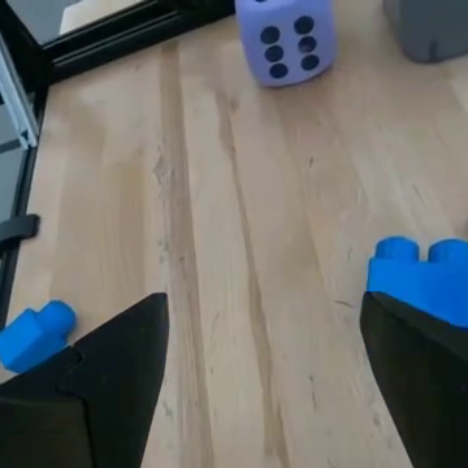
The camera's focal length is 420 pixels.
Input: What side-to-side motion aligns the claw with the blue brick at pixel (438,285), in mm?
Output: 113 mm to the right
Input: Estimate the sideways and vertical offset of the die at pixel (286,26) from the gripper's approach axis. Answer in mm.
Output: 42 mm to the right, 98 mm up
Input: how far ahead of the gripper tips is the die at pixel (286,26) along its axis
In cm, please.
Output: 29.8 cm
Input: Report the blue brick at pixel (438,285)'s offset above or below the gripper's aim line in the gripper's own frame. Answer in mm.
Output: 55 mm down
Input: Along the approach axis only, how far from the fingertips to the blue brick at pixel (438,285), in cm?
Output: 12.1 cm
